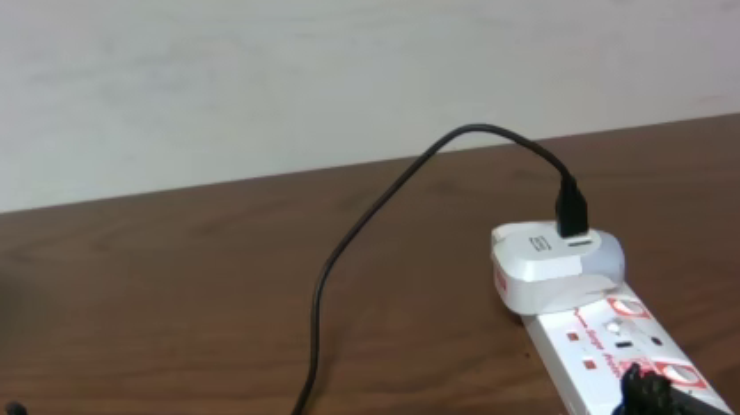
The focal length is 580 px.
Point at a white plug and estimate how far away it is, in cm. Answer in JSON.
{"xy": [554, 272], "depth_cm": 32.1}
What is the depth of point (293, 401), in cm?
34.1
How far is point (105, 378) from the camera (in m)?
0.385
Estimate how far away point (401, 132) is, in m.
0.600
